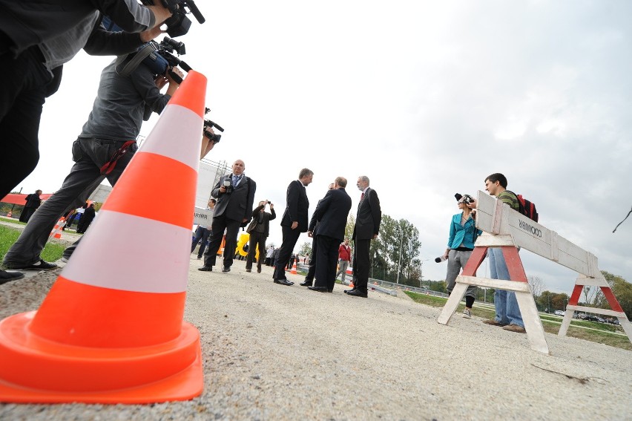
<question>Is it the case that the spot at x=127, y=221 lies farther from the camera than the woman holding camera at x=461, y=249? Answer yes or no.</question>
<answer>No</answer>
<question>Check if the gray trousers at x=455, y=270 is closer to camera than the sneaker at x=35, y=266. Answer yes or no.</question>
<answer>No</answer>
<question>The video camera at x=156, y=59 from the sneaker at x=35, y=266, distance?</question>
<answer>Approximately 1.55 m</answer>
<question>Check if the video camera at x=156, y=59 is closer to camera than the spot at x=151, y=260. Answer yes or no.</question>
<answer>No</answer>
